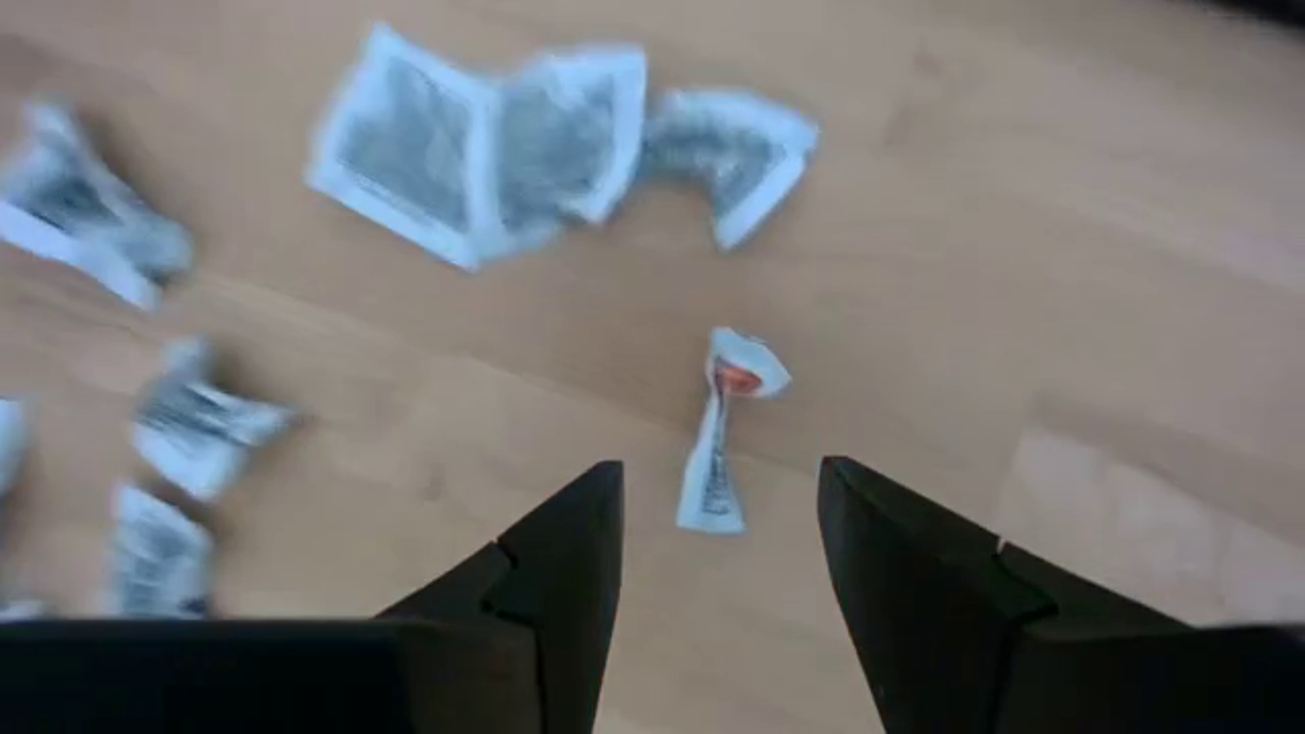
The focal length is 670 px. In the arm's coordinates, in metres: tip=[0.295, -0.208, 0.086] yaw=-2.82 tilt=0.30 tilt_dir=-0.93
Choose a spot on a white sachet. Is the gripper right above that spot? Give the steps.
White sachet: at (745, 370)
Spot straight below the gripper: (718, 413)
Gap right in the picture ≈ 0.007 m
Gap up in the picture ≈ 0.012 m
Picture right, in the arm's axes = (cos(yaw), sin(yaw)) = (cos(-2.82), sin(-2.82)) = (-0.949, -0.316)
Picture up, in the arm's axes = (-sin(yaw), cos(yaw)) = (0.316, -0.949)
Move = gap right × picture right + gap up × picture up = 0.007 × (-0.949, -0.316) + 0.012 × (0.316, -0.949) = (-0.003, -0.014) m
New position = tip + move = (0.295, -0.208) + (-0.003, -0.014) = (0.292, -0.222) m
Distance to move = √((-0.003)² + (-0.014)²) = 0.014 m
Lined up (within 0.02 m)? 0.014 < 0.02, so yes
